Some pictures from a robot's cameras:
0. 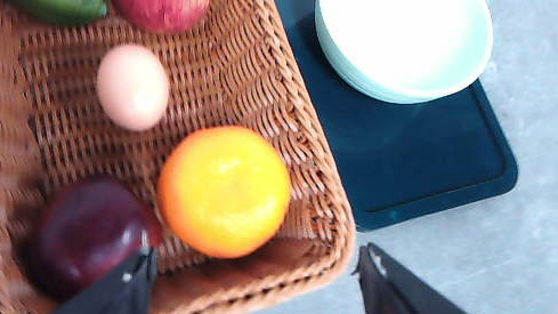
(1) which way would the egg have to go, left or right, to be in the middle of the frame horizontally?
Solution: right
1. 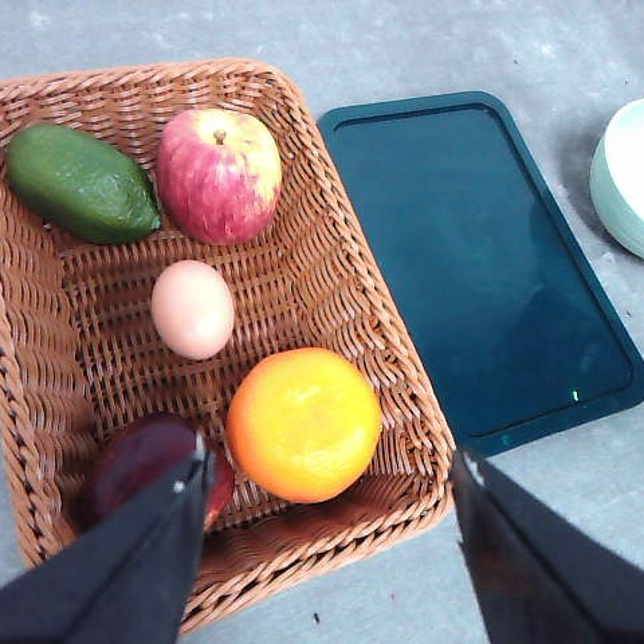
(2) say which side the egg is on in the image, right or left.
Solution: left
